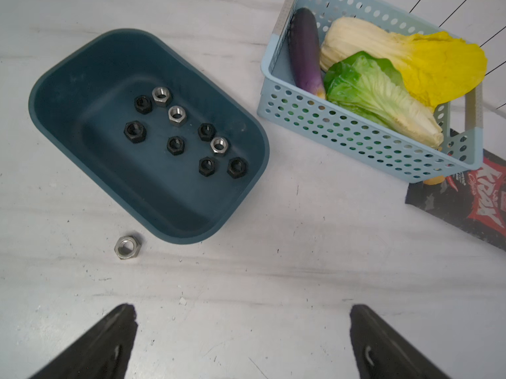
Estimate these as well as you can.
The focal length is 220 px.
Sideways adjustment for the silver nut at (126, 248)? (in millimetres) 139 left
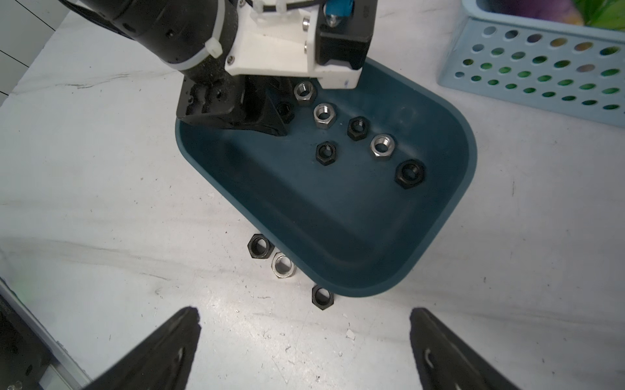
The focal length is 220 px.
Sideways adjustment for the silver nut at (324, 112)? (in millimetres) 21 right
